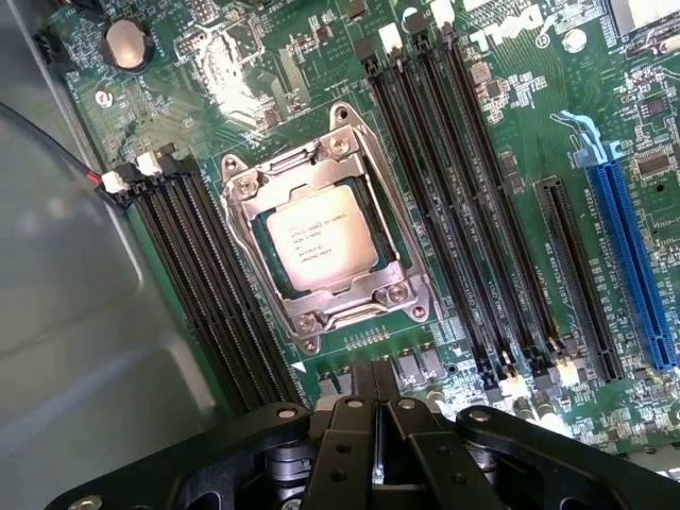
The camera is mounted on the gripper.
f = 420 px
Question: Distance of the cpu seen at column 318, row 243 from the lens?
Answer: 188 mm

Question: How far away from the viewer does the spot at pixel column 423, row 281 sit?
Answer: 190 mm

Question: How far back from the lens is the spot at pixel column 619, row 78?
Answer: 160 mm

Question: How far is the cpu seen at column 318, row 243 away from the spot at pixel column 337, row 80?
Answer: 71 mm

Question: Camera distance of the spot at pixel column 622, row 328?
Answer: 180 mm

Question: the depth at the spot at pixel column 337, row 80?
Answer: 179 mm

